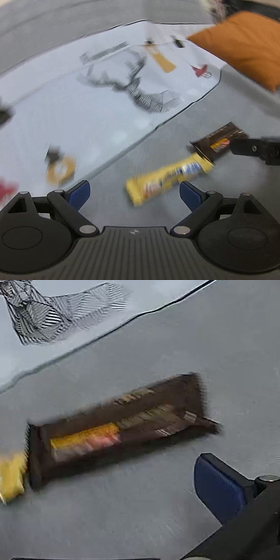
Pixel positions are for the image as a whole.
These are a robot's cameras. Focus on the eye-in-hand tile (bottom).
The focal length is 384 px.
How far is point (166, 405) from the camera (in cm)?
22.3
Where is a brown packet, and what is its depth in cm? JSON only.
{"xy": [120, 426], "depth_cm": 22.3}
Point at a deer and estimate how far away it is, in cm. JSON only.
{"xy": [28, 300], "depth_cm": 39.6}
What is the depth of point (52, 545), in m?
0.187
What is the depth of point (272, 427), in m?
0.192
